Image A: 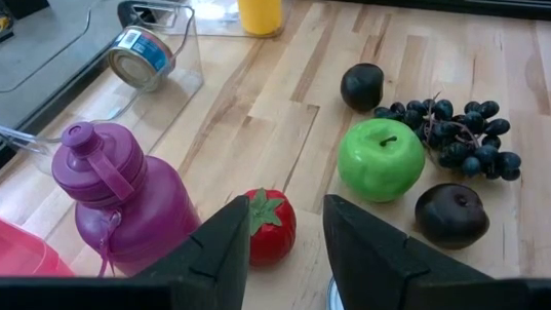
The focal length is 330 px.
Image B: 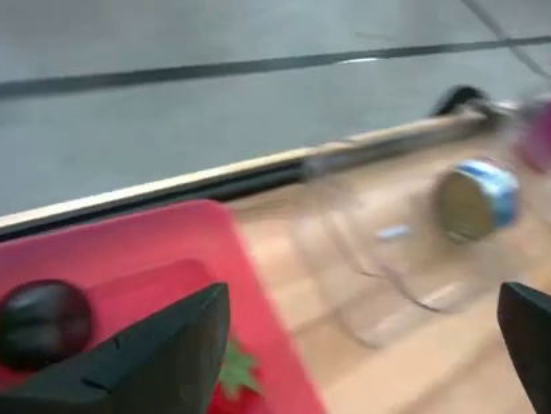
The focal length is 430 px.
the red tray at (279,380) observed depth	11in
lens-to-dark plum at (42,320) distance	11in
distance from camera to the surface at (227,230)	13in
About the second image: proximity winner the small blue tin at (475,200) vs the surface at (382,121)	The small blue tin at (475,200)
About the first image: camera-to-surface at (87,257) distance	13in
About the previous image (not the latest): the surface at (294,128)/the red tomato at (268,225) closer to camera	The red tomato at (268,225)
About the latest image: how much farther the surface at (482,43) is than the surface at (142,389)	103in
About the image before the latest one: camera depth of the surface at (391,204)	14in
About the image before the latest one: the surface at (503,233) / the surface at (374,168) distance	6in
